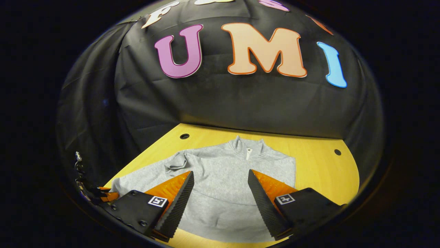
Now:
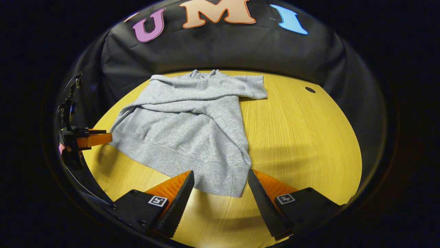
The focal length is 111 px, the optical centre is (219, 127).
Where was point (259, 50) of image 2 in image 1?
[303, 115]
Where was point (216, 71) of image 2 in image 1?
[265, 145]
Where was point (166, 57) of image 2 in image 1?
[199, 107]
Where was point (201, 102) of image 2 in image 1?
hidden
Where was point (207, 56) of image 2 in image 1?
[250, 117]
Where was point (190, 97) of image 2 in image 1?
hidden
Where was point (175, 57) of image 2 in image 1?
[210, 110]
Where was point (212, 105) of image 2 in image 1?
hidden
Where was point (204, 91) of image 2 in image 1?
hidden
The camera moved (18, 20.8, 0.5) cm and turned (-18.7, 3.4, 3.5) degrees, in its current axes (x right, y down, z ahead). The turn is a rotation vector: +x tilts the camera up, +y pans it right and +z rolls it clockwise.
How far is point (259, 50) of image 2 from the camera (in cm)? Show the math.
Match in image 1: (303, 115)
Lens distortion: too large to triangulate
Estimated depth ≈ 40.4 cm
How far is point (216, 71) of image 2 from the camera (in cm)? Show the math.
Match in image 1: (265, 145)
Lens distortion: too large to triangulate
Estimated depth ≈ 45.6 cm
